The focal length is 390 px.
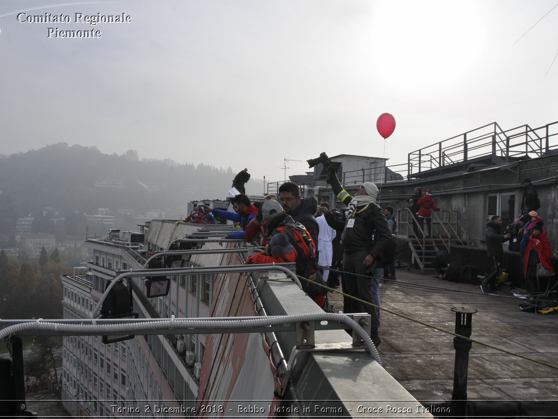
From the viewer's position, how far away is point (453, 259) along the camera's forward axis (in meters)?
13.6

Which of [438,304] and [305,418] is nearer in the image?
[305,418]

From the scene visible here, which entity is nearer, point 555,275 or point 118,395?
point 555,275

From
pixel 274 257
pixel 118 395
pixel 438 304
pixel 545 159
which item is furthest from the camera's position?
pixel 118 395

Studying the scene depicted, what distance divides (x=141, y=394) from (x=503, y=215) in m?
14.1

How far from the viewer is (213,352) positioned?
15.6ft

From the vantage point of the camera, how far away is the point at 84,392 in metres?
27.8

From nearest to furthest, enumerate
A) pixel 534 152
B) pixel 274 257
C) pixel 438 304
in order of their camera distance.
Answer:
1. pixel 274 257
2. pixel 438 304
3. pixel 534 152

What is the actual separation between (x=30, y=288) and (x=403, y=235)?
131 ft

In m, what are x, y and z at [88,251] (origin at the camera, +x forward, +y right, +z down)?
(35.46, -17.42, 3.87)

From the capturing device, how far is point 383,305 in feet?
25.4

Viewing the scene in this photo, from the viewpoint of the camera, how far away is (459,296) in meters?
9.44

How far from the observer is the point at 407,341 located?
5.75 meters

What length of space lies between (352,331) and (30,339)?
2.07 meters

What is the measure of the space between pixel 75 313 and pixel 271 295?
1598 inches

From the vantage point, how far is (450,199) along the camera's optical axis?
17432 millimetres

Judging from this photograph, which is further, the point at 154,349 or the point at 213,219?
the point at 213,219

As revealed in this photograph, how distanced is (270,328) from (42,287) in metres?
52.1

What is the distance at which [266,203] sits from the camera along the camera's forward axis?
427 cm

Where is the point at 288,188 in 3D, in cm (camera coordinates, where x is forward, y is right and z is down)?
(524, 13, -28)

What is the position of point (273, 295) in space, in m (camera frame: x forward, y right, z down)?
(2.64, -0.04, 0.59)

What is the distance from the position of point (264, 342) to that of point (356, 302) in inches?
148

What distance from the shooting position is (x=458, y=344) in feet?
12.1
